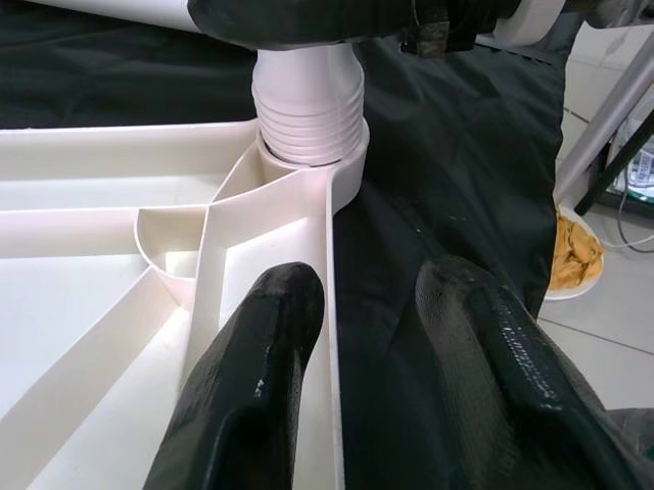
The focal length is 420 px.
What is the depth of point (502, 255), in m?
0.218
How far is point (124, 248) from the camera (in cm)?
19.8
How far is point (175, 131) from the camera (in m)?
0.209
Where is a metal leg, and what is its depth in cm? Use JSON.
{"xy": [637, 79], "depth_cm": 62.6}
